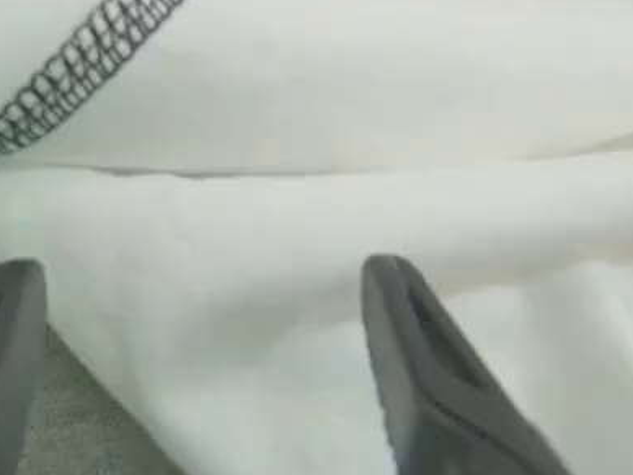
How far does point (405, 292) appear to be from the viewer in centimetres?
10.4

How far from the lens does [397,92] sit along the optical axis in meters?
0.137

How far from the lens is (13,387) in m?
0.089

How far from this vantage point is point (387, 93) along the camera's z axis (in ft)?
0.449

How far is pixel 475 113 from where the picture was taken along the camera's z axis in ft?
0.477

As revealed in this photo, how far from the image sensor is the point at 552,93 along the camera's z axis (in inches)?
5.91

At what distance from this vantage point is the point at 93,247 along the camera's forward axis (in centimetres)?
12.4

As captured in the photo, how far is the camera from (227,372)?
125 mm

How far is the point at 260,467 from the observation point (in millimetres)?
124
